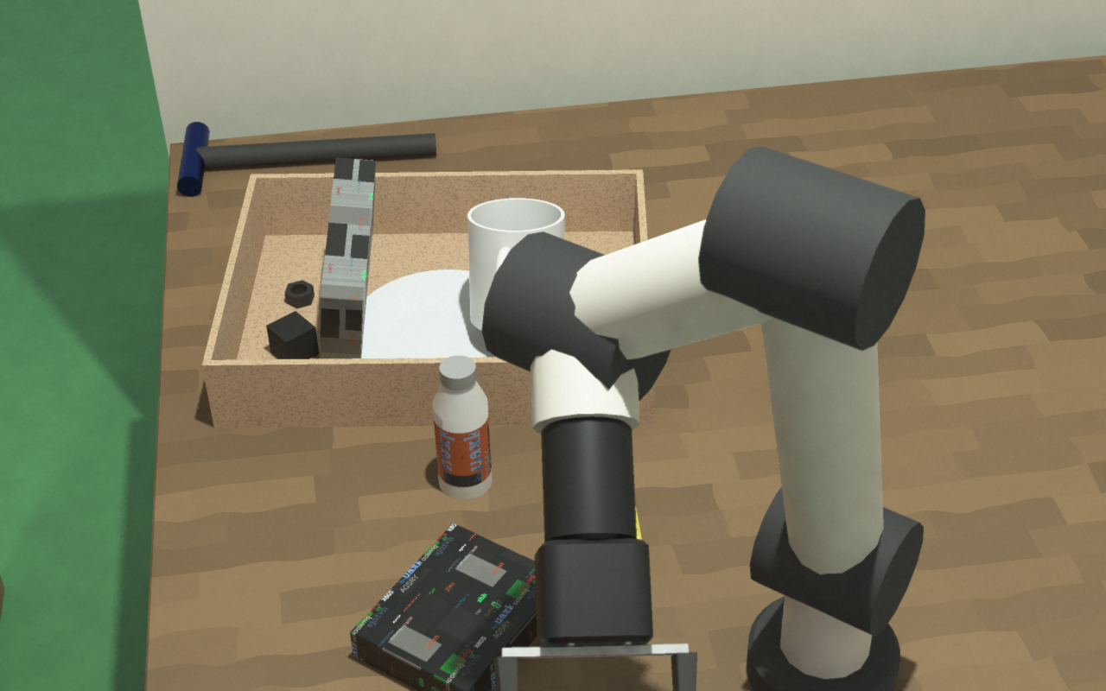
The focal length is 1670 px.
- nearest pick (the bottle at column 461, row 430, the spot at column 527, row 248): The spot at column 527, row 248
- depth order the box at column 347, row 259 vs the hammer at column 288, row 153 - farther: The hammer
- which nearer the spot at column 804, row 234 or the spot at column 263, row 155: The spot at column 804, row 234
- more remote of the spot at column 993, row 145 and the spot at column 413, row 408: The spot at column 993, row 145
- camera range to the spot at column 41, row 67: 3.39 m
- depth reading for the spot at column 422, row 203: 1.71 m
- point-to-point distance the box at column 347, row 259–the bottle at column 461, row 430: 0.22 m
